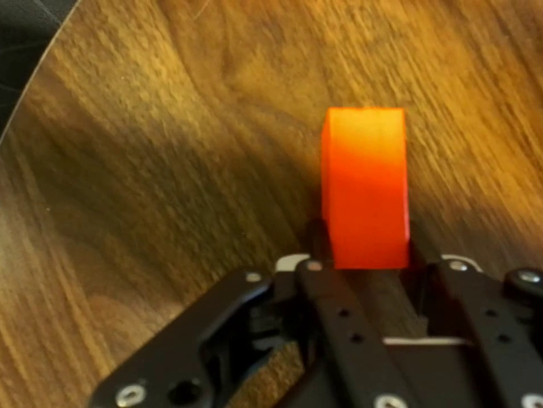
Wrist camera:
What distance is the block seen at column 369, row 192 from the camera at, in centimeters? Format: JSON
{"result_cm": 15.4}
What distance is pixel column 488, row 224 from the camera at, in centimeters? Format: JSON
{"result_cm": 18.5}
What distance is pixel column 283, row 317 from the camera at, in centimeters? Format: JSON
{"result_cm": 11.9}
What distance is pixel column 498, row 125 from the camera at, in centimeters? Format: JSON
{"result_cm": 19.3}
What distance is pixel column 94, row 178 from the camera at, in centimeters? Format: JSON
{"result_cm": 17.6}
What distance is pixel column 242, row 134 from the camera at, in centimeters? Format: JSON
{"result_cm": 18.3}
